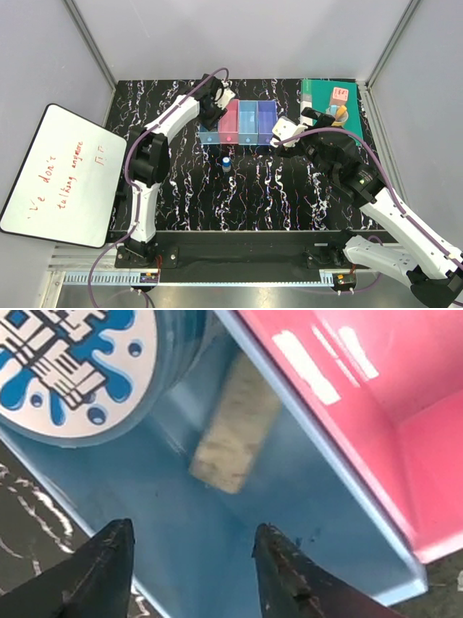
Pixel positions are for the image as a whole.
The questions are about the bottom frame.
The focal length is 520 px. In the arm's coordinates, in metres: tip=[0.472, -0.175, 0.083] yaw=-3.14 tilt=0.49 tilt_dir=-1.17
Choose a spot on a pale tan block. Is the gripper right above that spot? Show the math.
Pale tan block: pixel (233, 438)
Spot straight below the gripper: (223, 461)
Error right in the picture ≈ 0.003 m
Error up in the picture ≈ 0.010 m
Picture right, in the arm's axes = (cos(yaw), sin(yaw)) = (cos(-3.14), sin(-3.14)) = (-1.000, -0.002)
Picture up, in the arm's axes = (-sin(yaw), cos(yaw)) = (0.002, -1.000)
Move = error right * picture right + error up * picture up = 0.003 * (-1.000, -0.002) + 0.010 * (0.002, -1.000) = (-0.003, -0.010) m
New position = tip + move = (0.472, -0.175) + (-0.003, -0.010) = (0.469, -0.185) m
Distance to move = sqrt((-0.003)^2 + (-0.010)^2) = 0.010 m
Lined up (within 0.02 m)? 0.010 < 0.02, so yes
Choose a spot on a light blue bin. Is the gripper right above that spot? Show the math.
Light blue bin: pixel (133, 491)
Spot straight below the gripper: (223, 461)
Error right in the picture ≈ -0.026 m
Error up in the picture ≈ -0.002 m
Picture right, in the arm's axes = (cos(yaw), sin(yaw)) = (cos(-3.14), sin(-3.14)) = (-1.000, -0.002)
Picture up, in the arm's axes = (-sin(yaw), cos(yaw)) = (0.002, -1.000)
Move = error right * picture right + error up * picture up = -0.026 * (-1.000, -0.002) + (-0.002) * (0.002, -1.000) = (0.026, 0.002) m
New position = tip + move = (0.472, -0.175) + (0.026, 0.002) = (0.498, -0.173) m
Distance to move = sqrt(0.026^2 + 0.002^2) = 0.026 m
Lined up (within 0.02 m)? 0.026 >= 0.02, so no
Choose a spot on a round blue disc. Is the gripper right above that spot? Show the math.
Round blue disc: pixel (46, 324)
Spot straight below the gripper: (223, 461)
Error right in the picture ≈ -0.035 m
Error up in the picture ≈ 0.058 m
Picture right, in the arm's axes = (cos(yaw), sin(yaw)) = (cos(-3.14), sin(-3.14)) = (-1.000, -0.002)
Picture up, in the arm's axes = (-sin(yaw), cos(yaw)) = (0.002, -1.000)
Move = error right * picture right + error up * picture up = -0.035 * (-1.000, -0.002) + 0.058 * (0.002, -1.000) = (0.035, -0.058) m
New position = tip + move = (0.472, -0.175) + (0.035, -0.058) = (0.507, -0.233) m
Distance to move = sqrt(0.035^2 + (-0.058)^2) = 0.068 m
Lined up (within 0.02 m)? 0.068 >= 0.02, so no
